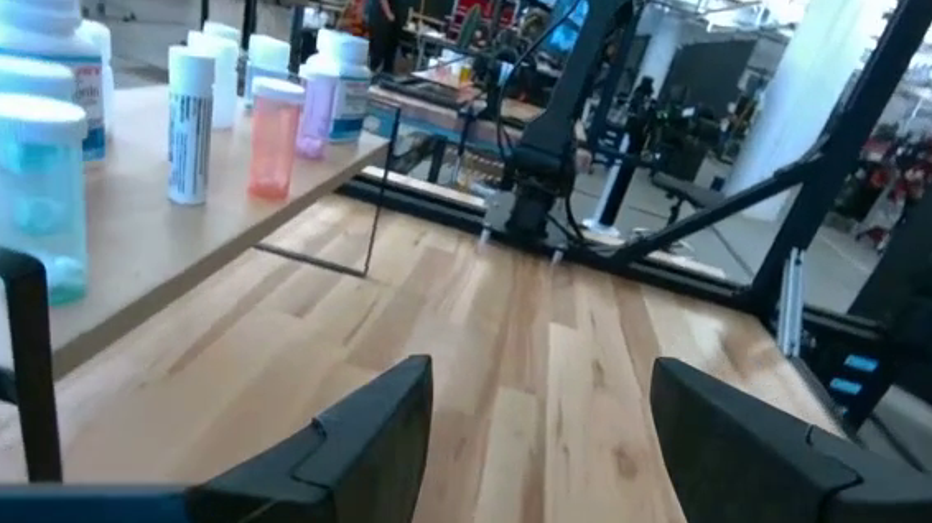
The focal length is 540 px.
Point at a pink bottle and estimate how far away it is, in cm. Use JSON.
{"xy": [279, 94], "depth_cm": 27.3}
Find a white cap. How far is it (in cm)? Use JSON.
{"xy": [41, 120], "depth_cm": 14.7}
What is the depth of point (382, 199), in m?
0.750
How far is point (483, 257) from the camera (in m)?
0.697
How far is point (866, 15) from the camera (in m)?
3.280
